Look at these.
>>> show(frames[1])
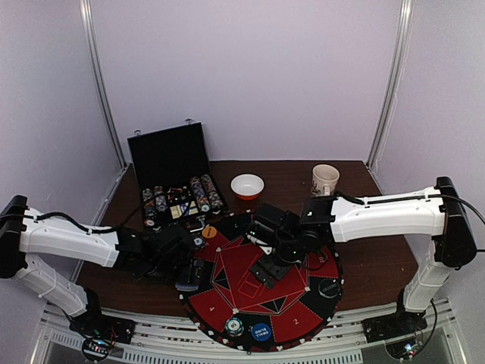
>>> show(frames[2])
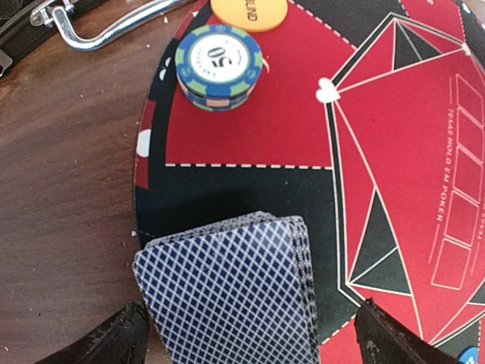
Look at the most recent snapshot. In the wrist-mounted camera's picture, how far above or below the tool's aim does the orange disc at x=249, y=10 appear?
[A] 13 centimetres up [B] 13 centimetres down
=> [A]
